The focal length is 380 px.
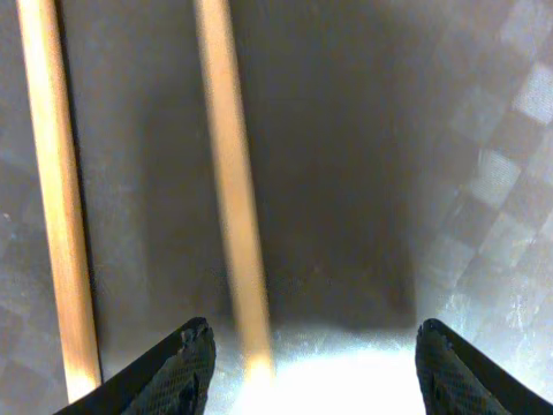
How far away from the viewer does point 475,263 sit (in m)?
0.098

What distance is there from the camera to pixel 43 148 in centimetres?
10.0

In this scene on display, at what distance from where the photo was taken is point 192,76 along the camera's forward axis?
97mm

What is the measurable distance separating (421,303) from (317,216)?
3.8 cm

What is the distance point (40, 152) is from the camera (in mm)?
101

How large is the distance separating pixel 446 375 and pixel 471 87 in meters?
0.070

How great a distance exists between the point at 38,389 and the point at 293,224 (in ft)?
0.283

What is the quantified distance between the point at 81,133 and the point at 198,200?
0.113 ft

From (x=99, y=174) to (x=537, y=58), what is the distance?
117 millimetres

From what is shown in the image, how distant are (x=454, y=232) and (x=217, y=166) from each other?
6.6 cm

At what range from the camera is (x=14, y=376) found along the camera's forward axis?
0.364 feet

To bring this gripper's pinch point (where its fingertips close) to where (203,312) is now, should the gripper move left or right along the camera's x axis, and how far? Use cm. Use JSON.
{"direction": "left", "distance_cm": 2.7}

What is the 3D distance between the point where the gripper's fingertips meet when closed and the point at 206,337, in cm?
2.6

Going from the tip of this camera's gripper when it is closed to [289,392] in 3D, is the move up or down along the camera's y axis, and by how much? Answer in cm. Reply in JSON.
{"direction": "down", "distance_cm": 1.9}

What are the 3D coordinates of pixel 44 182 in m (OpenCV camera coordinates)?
(-0.059, -0.006, 0.101)

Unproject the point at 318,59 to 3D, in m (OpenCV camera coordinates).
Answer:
(0.011, -0.038, 0.094)

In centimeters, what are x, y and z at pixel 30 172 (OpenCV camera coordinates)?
(-6.4, -0.9, 10.3)

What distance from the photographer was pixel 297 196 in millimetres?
99

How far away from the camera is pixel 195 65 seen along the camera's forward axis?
9.7 centimetres

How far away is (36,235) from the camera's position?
4.14 inches

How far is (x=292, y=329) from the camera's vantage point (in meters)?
0.104

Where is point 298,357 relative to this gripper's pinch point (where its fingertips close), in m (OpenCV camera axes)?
(-0.001, 0.008, 0.010)
